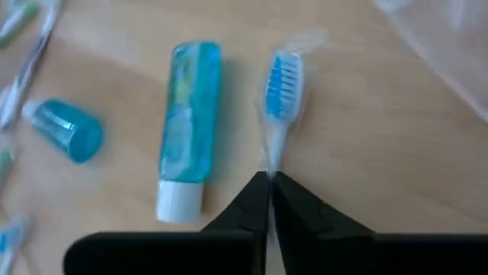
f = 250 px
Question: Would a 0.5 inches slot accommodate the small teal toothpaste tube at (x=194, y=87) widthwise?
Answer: No.

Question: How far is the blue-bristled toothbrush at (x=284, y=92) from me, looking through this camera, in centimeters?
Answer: 10.6

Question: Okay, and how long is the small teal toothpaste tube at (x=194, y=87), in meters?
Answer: 0.092

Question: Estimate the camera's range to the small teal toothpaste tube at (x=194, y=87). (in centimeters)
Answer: 12.4

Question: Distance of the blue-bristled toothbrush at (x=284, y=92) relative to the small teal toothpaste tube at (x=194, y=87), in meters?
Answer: 0.047

